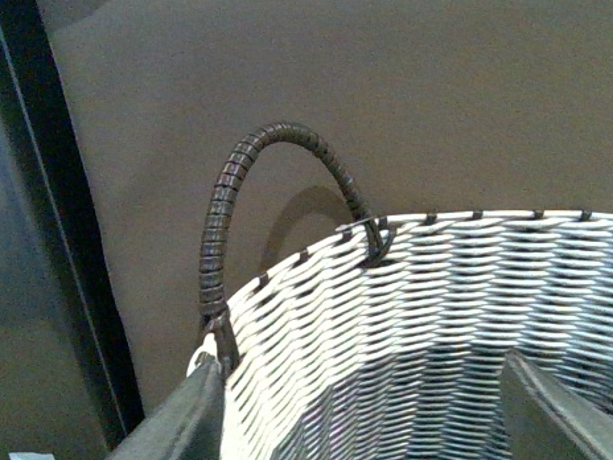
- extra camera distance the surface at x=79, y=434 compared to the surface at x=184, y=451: 0.395 m
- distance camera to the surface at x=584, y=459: 0.070 m
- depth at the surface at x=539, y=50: 0.325 m
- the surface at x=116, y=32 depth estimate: 0.325 m
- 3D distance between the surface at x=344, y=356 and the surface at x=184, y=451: 0.307 m
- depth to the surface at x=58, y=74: 0.341 m
